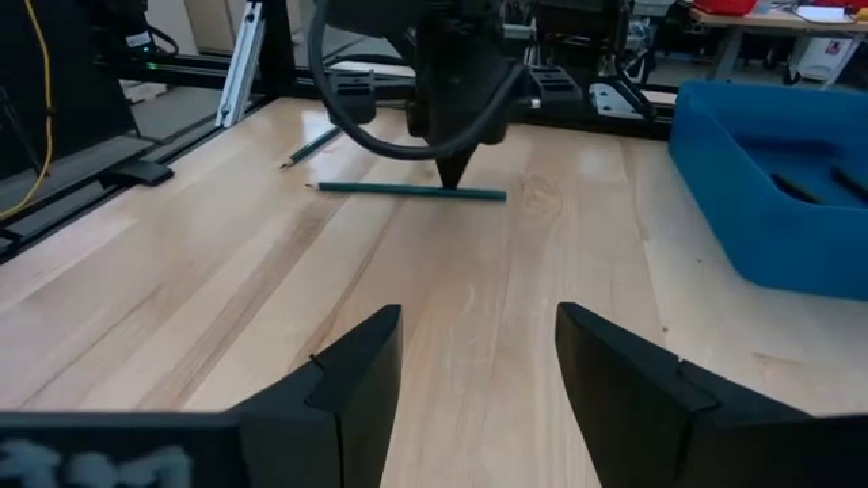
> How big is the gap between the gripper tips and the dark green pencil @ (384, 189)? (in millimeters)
275
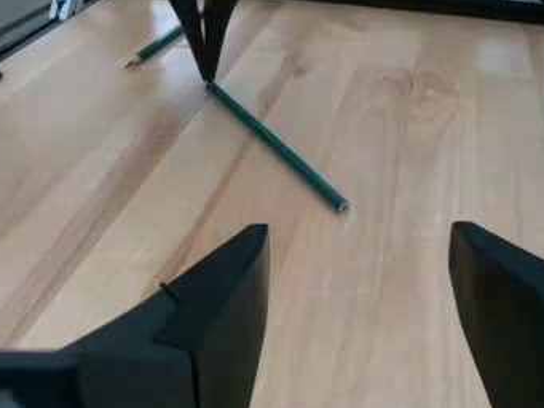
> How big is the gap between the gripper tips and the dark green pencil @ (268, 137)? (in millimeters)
218
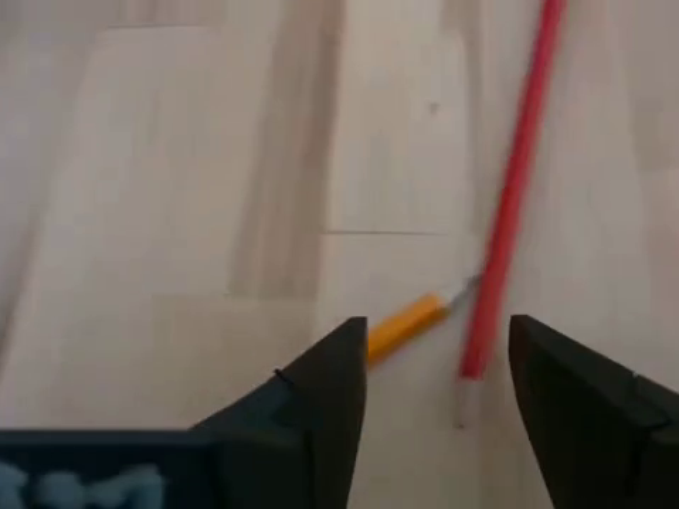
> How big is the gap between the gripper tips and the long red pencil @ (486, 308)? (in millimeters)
26
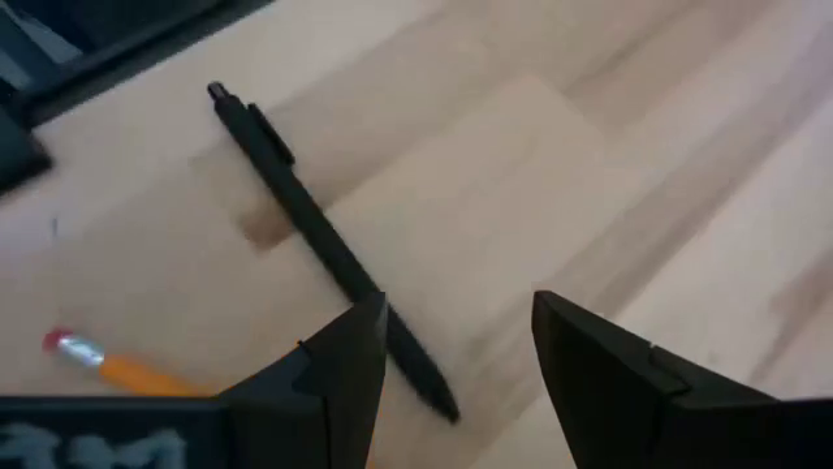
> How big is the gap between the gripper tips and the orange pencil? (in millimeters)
103
